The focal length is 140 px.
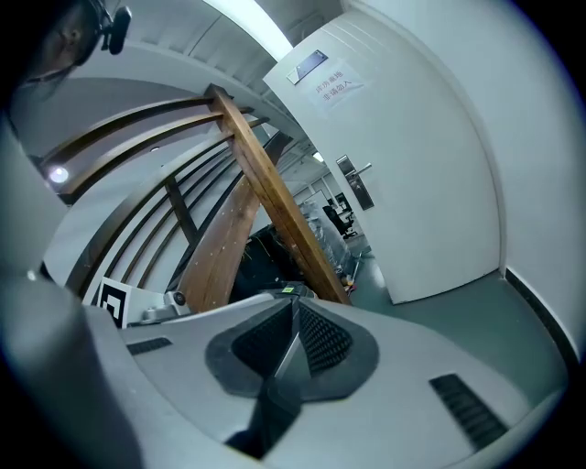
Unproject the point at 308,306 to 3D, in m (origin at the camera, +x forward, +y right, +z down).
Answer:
(0.092, 0.010, 0.053)

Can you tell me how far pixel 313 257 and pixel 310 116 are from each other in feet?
2.905

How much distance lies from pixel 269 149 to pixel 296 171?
3.176m

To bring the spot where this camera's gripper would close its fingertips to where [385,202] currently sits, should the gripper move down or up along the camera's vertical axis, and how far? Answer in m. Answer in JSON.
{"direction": "up", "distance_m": 0.225}

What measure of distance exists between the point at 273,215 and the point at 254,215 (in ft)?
0.438

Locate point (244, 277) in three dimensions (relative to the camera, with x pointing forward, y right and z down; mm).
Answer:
(1097, -424, 372)

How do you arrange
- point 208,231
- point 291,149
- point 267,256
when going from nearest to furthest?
point 208,231
point 267,256
point 291,149

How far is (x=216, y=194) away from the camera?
2193 mm

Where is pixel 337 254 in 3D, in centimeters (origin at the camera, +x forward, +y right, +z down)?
(148.4, 47.5, 23.6)

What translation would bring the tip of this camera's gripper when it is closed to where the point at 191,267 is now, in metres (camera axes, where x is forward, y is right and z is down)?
(0.333, -0.376, 0.074)

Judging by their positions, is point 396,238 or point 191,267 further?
point 396,238

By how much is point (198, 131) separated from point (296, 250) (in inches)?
125.16

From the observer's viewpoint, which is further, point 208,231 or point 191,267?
point 208,231

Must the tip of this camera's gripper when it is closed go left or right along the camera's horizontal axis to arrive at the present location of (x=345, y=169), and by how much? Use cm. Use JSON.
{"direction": "right", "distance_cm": 30.4}

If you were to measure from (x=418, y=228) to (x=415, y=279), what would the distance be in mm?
386

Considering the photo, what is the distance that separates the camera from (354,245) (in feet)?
7.767

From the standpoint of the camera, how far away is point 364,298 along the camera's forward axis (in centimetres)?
117.8

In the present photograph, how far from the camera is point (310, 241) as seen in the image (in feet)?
2.925

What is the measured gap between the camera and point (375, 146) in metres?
0.610

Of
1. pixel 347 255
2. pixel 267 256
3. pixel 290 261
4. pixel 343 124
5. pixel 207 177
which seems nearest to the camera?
pixel 343 124

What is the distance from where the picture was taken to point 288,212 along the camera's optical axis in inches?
32.72

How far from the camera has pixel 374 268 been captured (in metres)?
1.492

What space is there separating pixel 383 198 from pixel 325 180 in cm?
412.5

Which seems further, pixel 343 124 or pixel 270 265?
pixel 270 265

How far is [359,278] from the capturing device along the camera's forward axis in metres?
1.502

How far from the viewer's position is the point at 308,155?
3.847 meters

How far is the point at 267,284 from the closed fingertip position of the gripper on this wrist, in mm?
763
